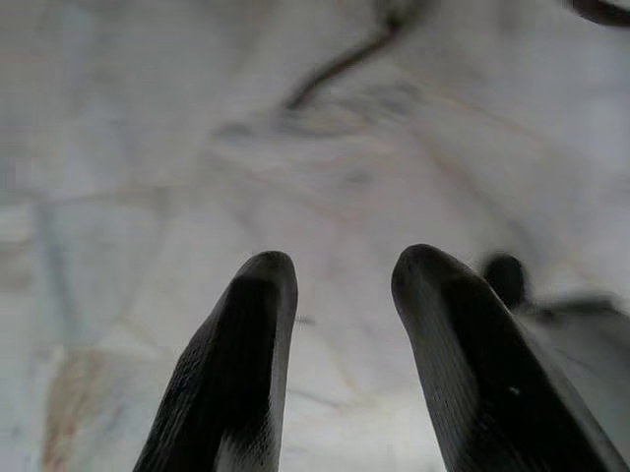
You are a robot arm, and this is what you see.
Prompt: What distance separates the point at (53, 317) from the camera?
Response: around 892 millimetres

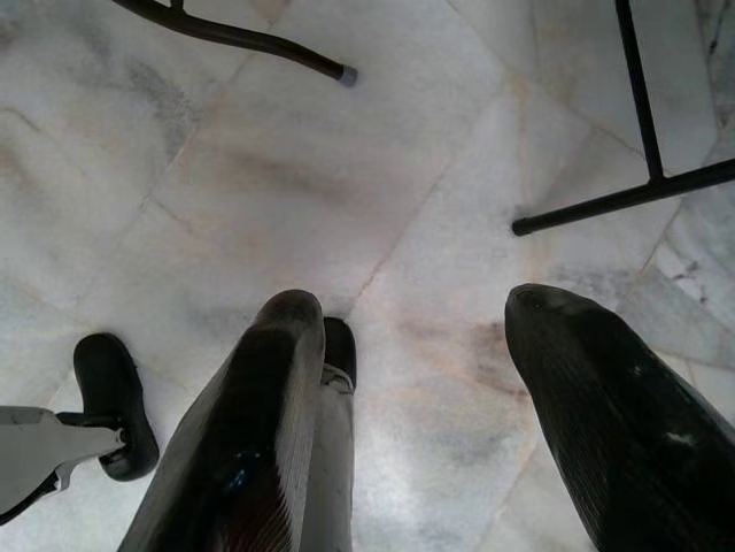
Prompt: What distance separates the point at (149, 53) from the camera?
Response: around 648 millimetres

